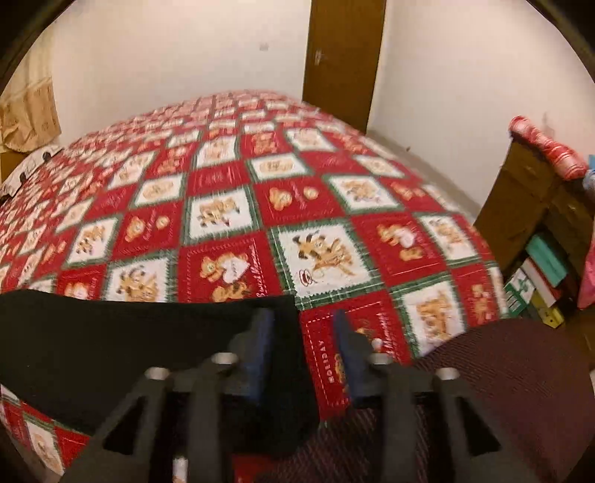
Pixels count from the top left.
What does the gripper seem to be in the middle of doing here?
Handling or folding clothes

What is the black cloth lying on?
The black cloth is lying on the bed with the patterned cover.

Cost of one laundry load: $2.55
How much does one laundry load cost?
One laundry load costs $2.55.

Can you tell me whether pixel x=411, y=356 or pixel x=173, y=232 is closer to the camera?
pixel x=411, y=356

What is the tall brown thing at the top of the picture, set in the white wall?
A door

